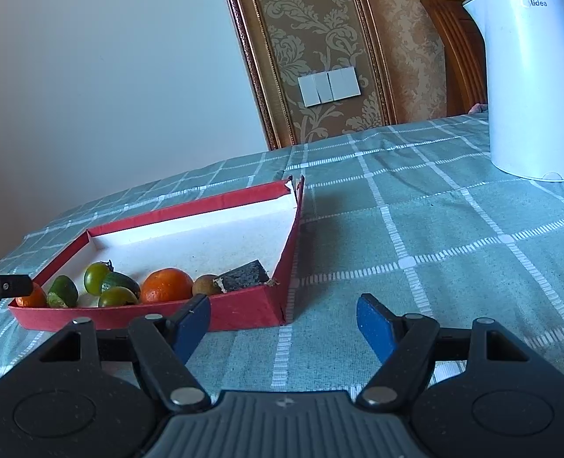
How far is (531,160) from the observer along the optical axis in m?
0.280

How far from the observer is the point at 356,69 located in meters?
0.858

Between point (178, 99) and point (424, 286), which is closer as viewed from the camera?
point (424, 286)

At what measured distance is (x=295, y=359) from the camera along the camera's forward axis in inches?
7.17

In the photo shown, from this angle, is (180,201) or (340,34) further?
(340,34)

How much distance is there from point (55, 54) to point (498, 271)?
1195mm

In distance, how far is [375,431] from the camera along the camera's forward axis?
0.047 metres

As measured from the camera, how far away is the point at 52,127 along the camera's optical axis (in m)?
0.839

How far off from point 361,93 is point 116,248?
78.9 cm

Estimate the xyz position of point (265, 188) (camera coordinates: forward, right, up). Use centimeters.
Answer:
(36.8, -1.9, 4.6)

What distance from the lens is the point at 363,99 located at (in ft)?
2.931

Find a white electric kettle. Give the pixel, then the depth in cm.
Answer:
(542,83), 23.7 cm

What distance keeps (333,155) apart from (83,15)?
0.910 m

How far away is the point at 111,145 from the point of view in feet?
2.927

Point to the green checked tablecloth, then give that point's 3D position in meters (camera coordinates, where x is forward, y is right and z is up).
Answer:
[463, 245], at (0.229, 0.142, -0.014)

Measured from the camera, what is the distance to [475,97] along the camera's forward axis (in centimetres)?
83.9

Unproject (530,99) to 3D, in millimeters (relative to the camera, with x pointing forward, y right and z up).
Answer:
(255, 267, 137)

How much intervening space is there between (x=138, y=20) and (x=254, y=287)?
3.099ft

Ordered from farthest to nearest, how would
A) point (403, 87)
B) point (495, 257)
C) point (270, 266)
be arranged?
point (403, 87) → point (270, 266) → point (495, 257)
